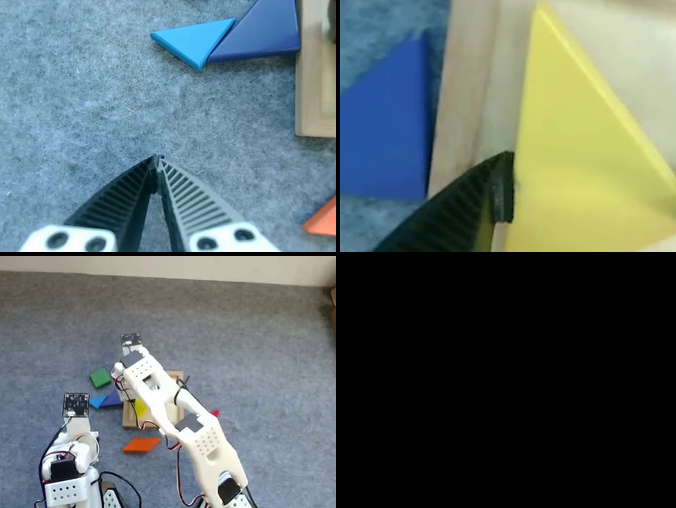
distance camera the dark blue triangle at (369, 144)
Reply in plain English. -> From where the picture was taken, the dark blue triangle at (369, 144) is about 11.7 centimeters away.
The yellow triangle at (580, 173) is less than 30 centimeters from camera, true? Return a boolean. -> True
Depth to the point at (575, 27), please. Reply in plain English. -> As far as I can tell, the point at (575, 27) is 10.1 centimeters from the camera.
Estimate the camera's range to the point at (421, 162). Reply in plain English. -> The depth of the point at (421, 162) is 11.8 centimeters.
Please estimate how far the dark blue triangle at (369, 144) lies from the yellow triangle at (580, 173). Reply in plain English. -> A string stretched from the dark blue triangle at (369, 144) to the yellow triangle at (580, 173) would measure 5.4 centimeters.
